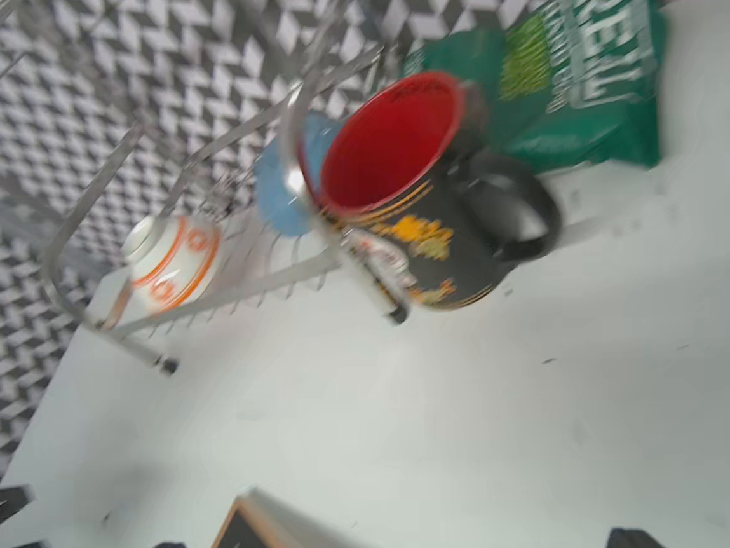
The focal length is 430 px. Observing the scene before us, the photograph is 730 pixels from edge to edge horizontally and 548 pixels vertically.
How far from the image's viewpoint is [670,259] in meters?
0.244

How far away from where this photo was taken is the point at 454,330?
29.2 cm

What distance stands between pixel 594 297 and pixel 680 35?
20.5 cm

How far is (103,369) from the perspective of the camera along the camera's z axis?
540 millimetres

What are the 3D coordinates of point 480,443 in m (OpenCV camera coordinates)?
(0.067, 0.092, 0.245)

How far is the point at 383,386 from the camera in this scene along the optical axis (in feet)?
0.980

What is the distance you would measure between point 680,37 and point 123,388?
59.9cm

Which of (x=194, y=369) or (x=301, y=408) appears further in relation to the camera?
(x=194, y=369)

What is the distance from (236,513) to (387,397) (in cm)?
14.3

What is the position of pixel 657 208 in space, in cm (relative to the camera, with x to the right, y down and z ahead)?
(17.4, -3.6, 26.2)

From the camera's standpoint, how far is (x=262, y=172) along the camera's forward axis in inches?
14.81

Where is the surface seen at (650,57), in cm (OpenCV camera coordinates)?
(18.1, -12.8, 28.6)

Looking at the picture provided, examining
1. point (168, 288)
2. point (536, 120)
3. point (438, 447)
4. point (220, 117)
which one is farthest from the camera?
point (220, 117)

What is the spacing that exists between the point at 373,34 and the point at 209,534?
1.387ft

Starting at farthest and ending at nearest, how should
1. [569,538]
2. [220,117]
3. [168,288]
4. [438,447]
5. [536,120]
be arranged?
[220,117], [168,288], [536,120], [438,447], [569,538]

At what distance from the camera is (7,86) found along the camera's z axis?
520mm

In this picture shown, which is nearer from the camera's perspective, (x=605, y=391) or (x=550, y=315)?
(x=605, y=391)

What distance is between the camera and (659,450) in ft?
0.661

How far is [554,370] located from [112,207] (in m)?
0.674

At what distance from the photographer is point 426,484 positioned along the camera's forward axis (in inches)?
9.79

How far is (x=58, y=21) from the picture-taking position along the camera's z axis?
0.451m

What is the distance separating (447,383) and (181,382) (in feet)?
0.936
